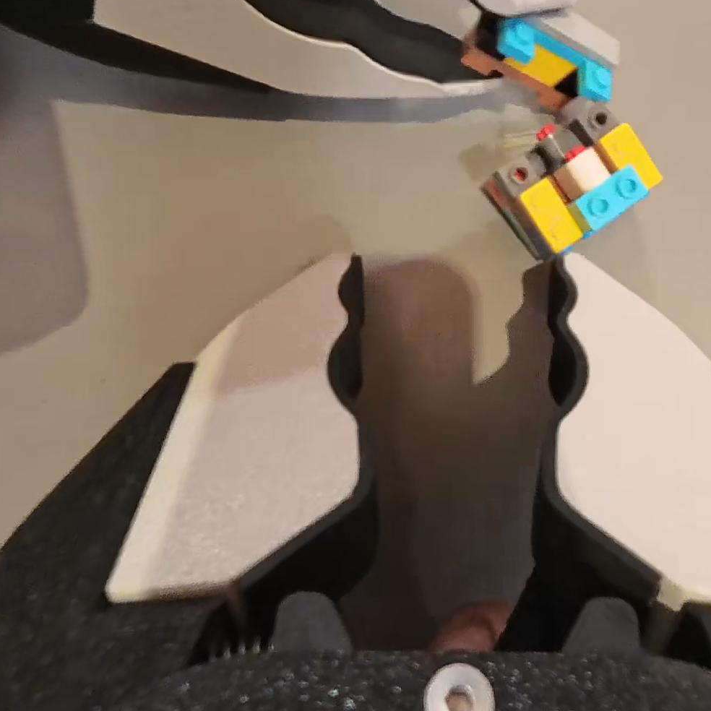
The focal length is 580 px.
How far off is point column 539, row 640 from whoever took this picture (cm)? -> 14 centimeters from the camera.
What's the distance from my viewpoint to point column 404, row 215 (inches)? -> The camera is 6 inches from point column 404, row 215.
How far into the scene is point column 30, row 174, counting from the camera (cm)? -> Close to 18 centimeters.
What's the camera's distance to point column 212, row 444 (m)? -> It's 0.08 meters away.
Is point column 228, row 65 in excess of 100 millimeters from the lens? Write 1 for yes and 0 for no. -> 1
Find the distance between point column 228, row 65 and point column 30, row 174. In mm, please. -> Approximately 75 millimeters.
